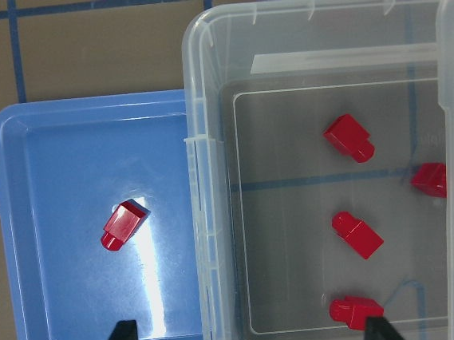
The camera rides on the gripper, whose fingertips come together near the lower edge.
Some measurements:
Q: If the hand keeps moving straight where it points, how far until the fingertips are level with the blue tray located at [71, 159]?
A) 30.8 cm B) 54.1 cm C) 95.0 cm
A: A
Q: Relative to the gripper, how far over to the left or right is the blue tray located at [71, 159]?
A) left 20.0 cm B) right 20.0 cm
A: A
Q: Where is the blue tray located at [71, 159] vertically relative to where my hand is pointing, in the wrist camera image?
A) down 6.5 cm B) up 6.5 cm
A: B
